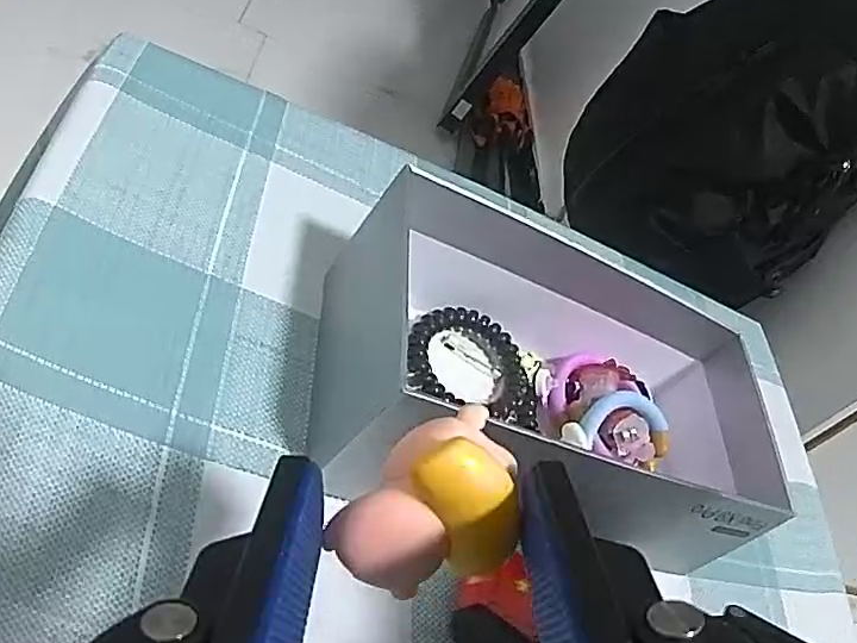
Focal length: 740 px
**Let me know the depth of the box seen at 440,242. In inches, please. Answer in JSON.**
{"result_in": 10.8}

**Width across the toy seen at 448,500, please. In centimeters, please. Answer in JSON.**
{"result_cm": 3.1}

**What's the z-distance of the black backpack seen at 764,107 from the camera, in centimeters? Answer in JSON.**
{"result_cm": 51.9}

